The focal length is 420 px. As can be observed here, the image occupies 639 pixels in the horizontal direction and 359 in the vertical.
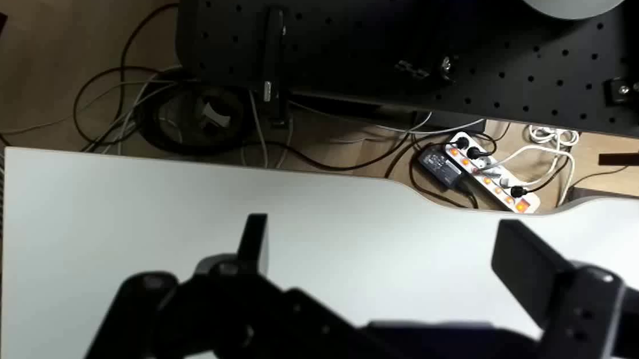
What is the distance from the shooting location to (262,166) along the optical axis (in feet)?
3.952

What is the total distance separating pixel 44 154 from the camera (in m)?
0.505

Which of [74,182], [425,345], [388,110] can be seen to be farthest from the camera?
[388,110]

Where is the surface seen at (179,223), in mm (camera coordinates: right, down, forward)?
(-174, 54, 516)

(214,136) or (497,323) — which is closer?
(497,323)

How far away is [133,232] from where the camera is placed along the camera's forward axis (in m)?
0.515

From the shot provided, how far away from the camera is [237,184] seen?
1.690 feet

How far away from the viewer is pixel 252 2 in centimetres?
42.6

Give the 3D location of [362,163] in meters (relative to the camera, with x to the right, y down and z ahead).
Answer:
(0.123, -0.046, 1.225)

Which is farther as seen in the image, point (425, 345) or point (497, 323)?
point (497, 323)

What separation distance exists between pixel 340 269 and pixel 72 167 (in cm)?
35.4

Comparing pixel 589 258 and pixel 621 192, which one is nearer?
pixel 589 258

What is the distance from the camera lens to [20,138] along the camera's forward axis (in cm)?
119.9

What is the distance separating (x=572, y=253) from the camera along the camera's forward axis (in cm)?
53.5

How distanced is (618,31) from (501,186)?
821 millimetres

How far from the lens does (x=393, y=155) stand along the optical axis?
48.14 inches

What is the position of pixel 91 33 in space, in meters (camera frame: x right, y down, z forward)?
(-0.650, -0.417, 1.186)

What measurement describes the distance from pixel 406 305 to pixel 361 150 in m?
0.729

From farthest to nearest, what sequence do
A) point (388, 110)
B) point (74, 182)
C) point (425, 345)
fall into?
point (388, 110) > point (74, 182) > point (425, 345)

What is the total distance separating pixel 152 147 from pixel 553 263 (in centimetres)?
121.6

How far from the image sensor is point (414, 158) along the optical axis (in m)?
1.226

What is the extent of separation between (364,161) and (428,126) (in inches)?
8.11

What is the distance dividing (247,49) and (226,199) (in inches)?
7.29
